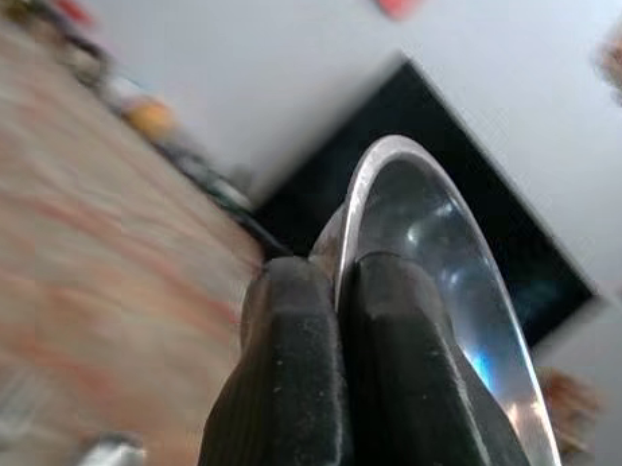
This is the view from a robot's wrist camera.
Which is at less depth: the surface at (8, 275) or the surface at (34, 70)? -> The surface at (8, 275) is closer to the camera.
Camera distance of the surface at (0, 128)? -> The depth is 49.8cm.
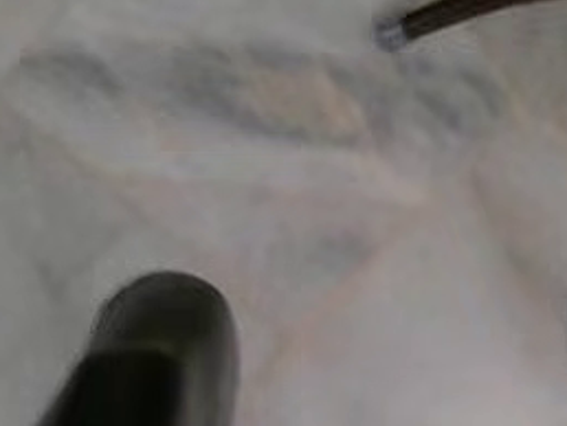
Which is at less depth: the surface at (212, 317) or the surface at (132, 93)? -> The surface at (212, 317) is closer to the camera.
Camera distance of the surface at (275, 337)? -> The depth is 65.3cm.
